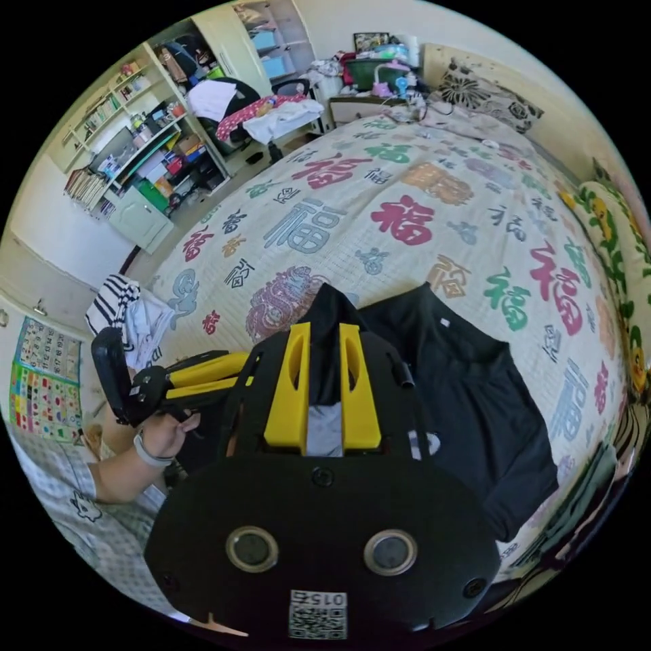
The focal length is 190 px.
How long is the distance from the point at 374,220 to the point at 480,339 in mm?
257

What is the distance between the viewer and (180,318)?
34.2 centimetres

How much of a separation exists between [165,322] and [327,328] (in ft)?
1.247

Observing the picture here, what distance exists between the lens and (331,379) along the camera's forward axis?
237 mm

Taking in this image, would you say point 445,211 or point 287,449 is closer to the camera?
point 287,449

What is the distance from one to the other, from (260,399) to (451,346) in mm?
236

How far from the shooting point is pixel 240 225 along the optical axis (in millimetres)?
380

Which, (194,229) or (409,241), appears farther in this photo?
(194,229)

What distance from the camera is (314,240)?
31.8cm

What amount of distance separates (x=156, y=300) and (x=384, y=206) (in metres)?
0.551

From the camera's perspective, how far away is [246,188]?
439mm

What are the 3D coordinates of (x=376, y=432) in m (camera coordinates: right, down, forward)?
(0.017, 0.036, 0.061)

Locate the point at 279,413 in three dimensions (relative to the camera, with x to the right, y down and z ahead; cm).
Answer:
(-1.8, 3.1, 6.7)

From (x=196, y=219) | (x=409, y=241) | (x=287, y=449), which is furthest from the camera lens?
(x=196, y=219)

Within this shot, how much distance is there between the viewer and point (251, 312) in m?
0.300

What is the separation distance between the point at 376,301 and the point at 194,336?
13.19 inches

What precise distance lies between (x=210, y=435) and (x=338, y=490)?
12.13 inches

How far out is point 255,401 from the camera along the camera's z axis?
7.1cm

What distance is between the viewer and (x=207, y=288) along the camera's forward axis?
344mm

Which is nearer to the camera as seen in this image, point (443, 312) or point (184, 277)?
point (443, 312)

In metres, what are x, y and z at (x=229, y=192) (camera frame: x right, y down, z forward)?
(-0.810, -1.144, 1.221)

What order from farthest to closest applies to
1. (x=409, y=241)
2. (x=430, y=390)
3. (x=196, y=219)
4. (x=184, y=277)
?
(x=196, y=219) → (x=184, y=277) → (x=409, y=241) → (x=430, y=390)

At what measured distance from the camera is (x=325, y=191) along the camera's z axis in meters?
0.356
